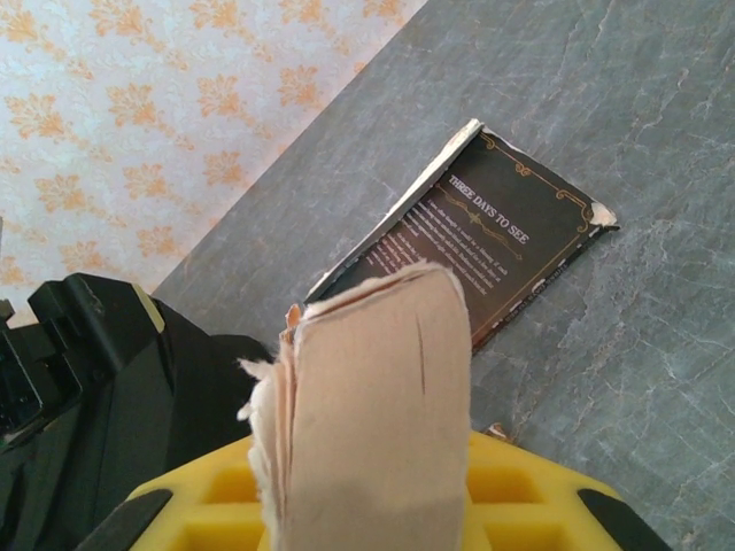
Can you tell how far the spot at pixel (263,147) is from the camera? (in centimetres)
58.1 centimetres
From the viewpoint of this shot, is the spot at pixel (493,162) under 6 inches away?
no
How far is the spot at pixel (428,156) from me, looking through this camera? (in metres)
0.407 metres
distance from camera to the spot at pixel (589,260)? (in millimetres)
278 millimetres
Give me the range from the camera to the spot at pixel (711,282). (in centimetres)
23.4 centimetres
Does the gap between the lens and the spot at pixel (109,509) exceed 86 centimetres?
no
